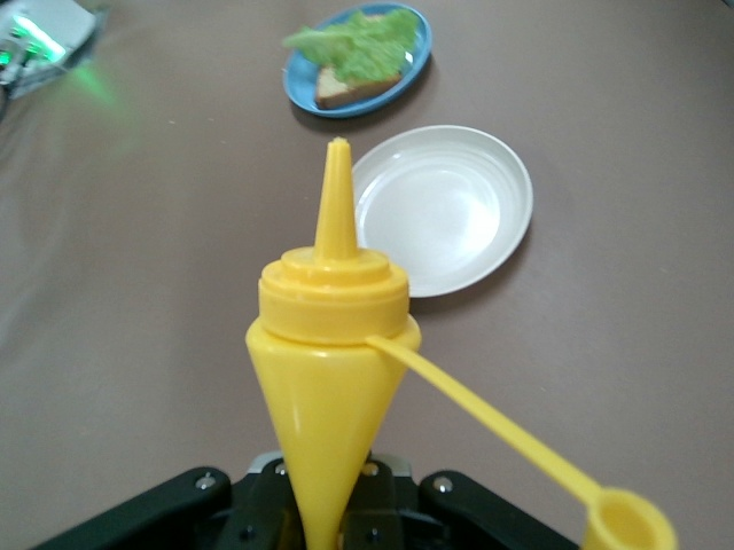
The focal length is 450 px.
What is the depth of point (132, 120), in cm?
71.2
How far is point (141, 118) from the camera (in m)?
0.707
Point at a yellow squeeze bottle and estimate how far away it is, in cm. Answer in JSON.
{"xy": [333, 295], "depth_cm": 10.4}
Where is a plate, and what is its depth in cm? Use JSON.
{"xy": [444, 191], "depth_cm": 45.8}
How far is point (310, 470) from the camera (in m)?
0.105
